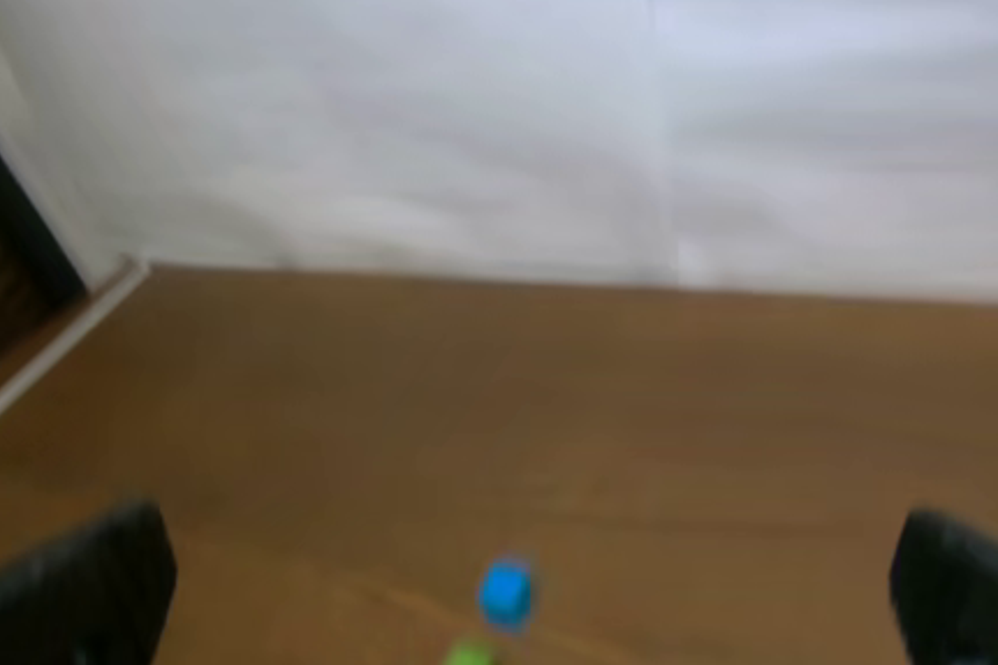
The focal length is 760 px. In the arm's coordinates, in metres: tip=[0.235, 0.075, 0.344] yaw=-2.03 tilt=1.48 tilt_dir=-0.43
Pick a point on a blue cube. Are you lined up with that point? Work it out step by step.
Blue cube: pixel (503, 594)
Going straight down, the gripper lands: below the picture
Offset right in the picture ≈ -0.101 m
Offset up in the picture ≈ 0.242 m
Picture right, in the arm's axes = (cos(yaw), sin(yaw)) = (cos(-2.03), sin(-2.03)) = (-0.443, -0.896)
Picture up, in the arm's axes = (-sin(yaw), cos(yaw)) = (0.896, -0.443)
Move = offset right × picture right + offset up × picture up = -0.101 × (-0.443, -0.896) + 0.242 × (0.896, -0.443) = (0.262, -0.017) m
New position = tip + move = (0.235, 0.075) + (0.262, -0.017) = (0.497, 0.058) m
Distance to move = √(0.262² + (-0.017)²) = 0.263 m
Lined up (within 0.02 m)? 0.263 ≥ 0.02, so no
